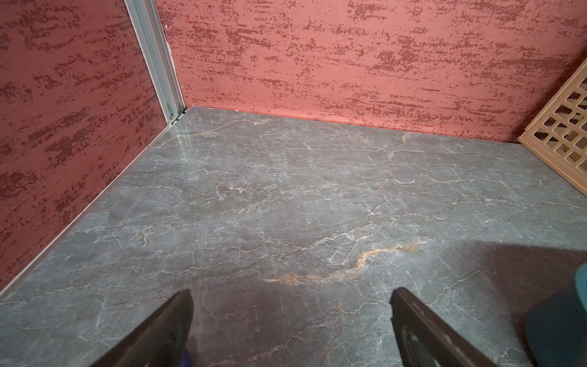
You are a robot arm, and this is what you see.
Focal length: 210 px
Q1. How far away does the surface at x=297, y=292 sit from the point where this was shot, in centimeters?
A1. ~18.8 centimeters.

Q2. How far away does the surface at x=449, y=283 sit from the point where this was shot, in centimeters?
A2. ~20.2 centimeters.

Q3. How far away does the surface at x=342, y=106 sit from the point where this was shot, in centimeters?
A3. ~42.5 centimeters.

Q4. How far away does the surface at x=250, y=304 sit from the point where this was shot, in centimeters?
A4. ~17.8 centimeters.

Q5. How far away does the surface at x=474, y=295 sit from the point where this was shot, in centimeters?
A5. ~19.5 centimeters.

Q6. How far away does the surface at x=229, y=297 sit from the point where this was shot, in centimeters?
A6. ~18.1 centimeters.

